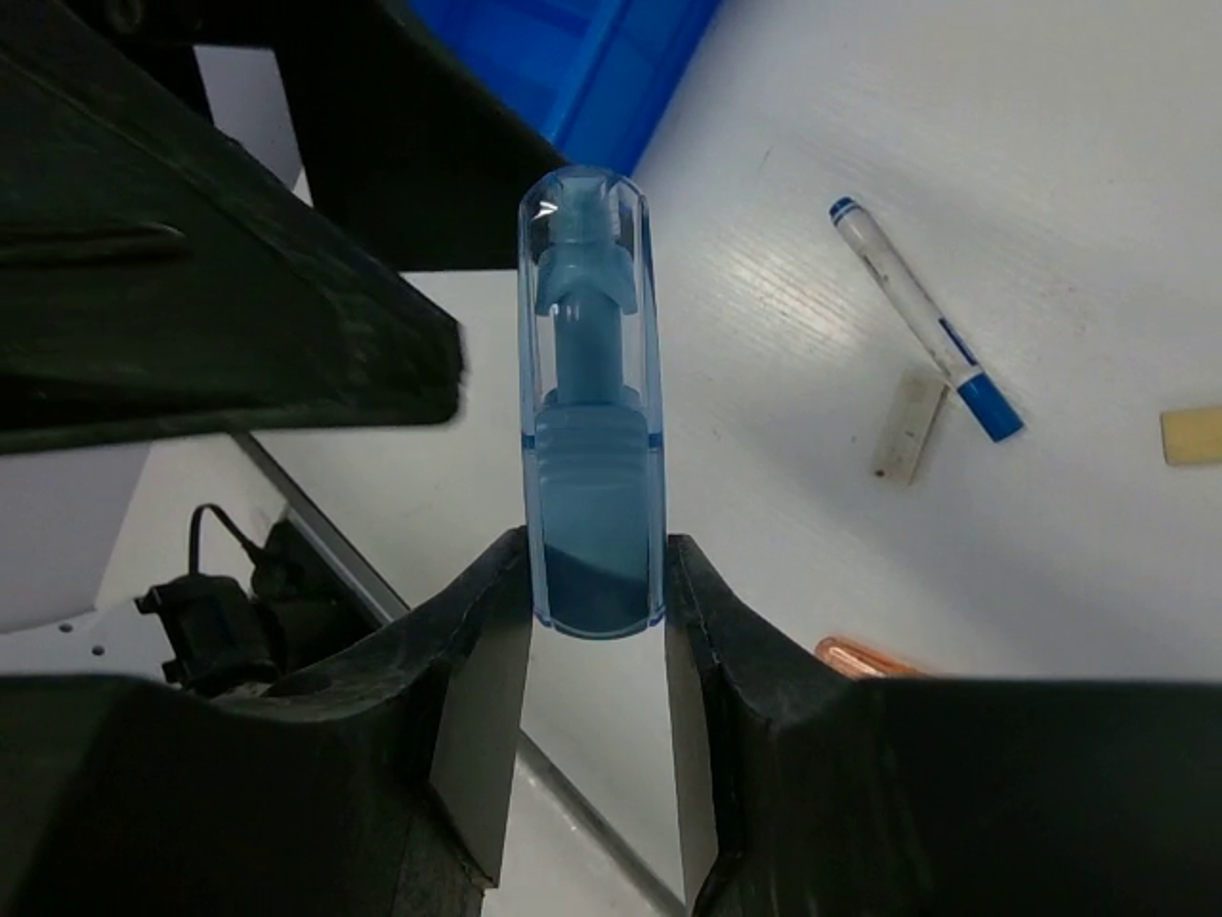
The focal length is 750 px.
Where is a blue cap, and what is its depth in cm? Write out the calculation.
Location: (982, 396)
Edge pixels: (970, 381), (1010, 434)
Span in the image = √((1010 - 970)² + (434 - 381)²) = 66 px
True span ≈ 3.0 cm
Depth = focal length × true span / span in the image = 750 × 3.0 / 66 = 34.1 cm
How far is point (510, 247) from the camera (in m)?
0.17
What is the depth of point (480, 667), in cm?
9.7
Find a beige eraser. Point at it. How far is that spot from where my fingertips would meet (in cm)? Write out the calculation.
Where the fingertips would meet: at (598, 549), depth ≈ 14.9 cm
Beige eraser: at (1190, 430), depth ≈ 30.8 cm
Forward = object depth - fingertip depth = 30.8 - 14.9 = 15.9 cm
Right of the fingertips ≈ 24.0 cm
Down from the fingertips ≈ -2.8 cm
Distance = √(forward² + right² + down²) = √(15.9² + 24.0² + (-2.8)²) = 28.9 cm
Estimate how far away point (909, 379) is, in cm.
36.6
